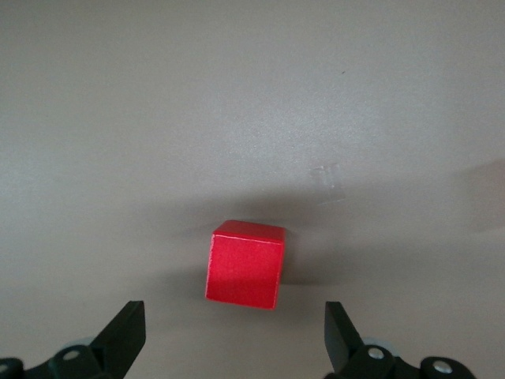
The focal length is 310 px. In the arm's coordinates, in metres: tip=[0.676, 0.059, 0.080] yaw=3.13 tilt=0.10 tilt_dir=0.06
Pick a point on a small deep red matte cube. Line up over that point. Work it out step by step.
Small deep red matte cube: at (246, 256)
Going straight down, the gripper lands at: (245, 279)
Offset right in the picture ~ 0.001 m
Offset up in the picture ~ 0.016 m
Picture right, in the arm's axes = (cos(yaw), sin(yaw)) = (cos(3.13), sin(3.13)) = (-1.000, 0.012)
Picture up, in the arm's axes = (-sin(yaw), cos(yaw)) = (-0.012, -1.000)
Move = offset right * picture right + offset up * picture up = 0.001 * (-1.000, 0.012) + 0.016 * (-0.012, -1.000) = (-0.001, -0.016) m
Target = tip + move = (0.676, 0.059) + (-0.001, -0.016) = (0.675, 0.043) m
Distance to move = sqrt((-0.001)**2 + (-0.016)**2) = 0.016 m
Already lined up (within 0.02 m)? 0.016 < 0.02, so yes
